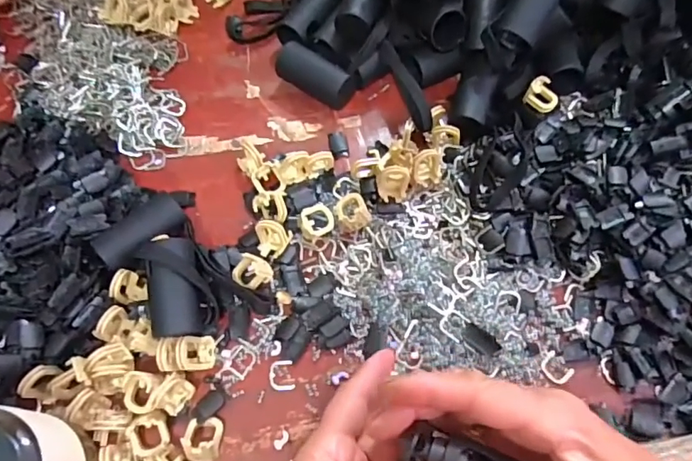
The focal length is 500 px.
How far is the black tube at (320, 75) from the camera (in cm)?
40.1
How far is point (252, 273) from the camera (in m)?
0.337
